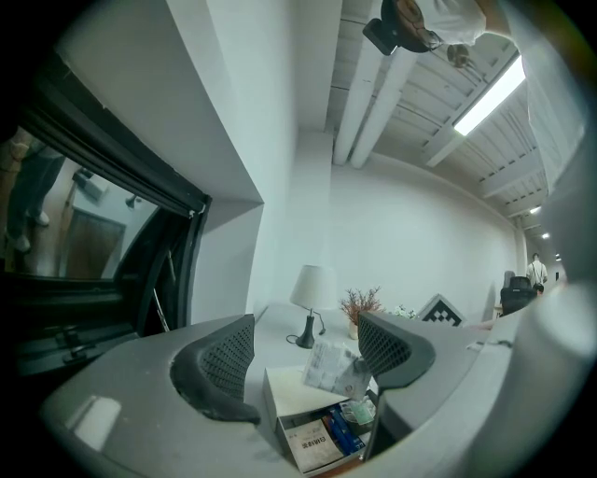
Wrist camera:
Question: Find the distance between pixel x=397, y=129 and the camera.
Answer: I'd say 1.30 meters.

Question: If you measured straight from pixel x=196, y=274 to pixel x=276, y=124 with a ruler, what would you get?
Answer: Looks like 0.79 meters.

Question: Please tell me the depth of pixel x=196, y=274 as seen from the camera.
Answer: The camera is 0.55 meters from pixel x=196, y=274.

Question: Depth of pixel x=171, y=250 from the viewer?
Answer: Its depth is about 0.50 meters.

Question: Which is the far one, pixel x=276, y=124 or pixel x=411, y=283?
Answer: The farther one is pixel x=411, y=283.

